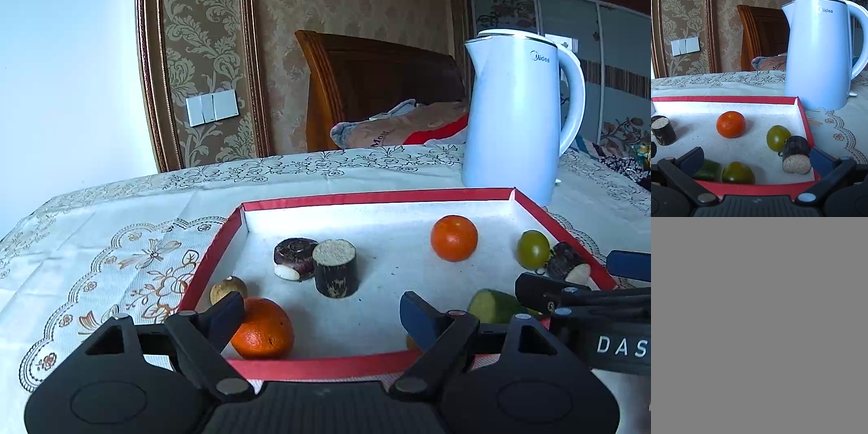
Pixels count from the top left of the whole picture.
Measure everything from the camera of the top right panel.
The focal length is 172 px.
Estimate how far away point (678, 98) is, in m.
0.33
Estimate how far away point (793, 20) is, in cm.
31.2
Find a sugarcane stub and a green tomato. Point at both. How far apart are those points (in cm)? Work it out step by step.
Sugarcane stub: pixel (796, 157), depth: about 17.4 cm
Green tomato: pixel (738, 172), depth: about 15.7 cm
Difference in the image plane: about 6.2 cm
Depth difference = 17.4 - 15.7 = 1.7 cm
Distance = sqrt(difference in the image plane^2 + depth difference^2) = sqrt(6.2^2 + 1.7^2) = 6.4 cm
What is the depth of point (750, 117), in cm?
30.6
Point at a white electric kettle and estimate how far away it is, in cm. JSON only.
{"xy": [819, 53], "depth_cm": 30.0}
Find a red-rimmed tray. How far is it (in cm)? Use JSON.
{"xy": [725, 99], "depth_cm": 31.7}
